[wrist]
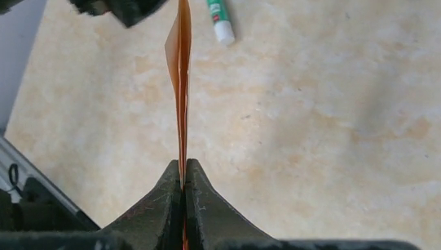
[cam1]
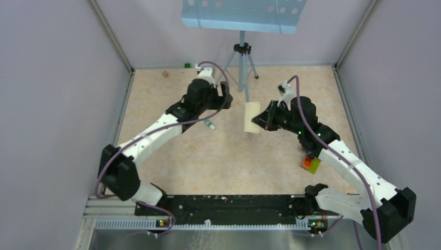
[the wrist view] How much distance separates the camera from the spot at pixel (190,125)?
About 44.0 cm.
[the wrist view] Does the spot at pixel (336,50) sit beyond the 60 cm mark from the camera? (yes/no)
No.
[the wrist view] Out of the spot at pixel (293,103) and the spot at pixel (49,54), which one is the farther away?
The spot at pixel (49,54).
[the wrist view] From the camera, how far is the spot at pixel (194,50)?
About 45.1 cm.
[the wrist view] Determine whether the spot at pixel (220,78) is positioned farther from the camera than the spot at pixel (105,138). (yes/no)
No.
